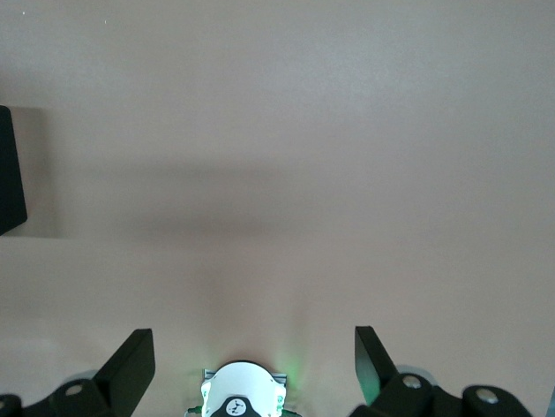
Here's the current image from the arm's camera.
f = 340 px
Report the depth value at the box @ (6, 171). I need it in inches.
~23.8 in
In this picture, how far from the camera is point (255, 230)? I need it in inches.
~26.1 in
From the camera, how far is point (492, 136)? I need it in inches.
~23.6 in
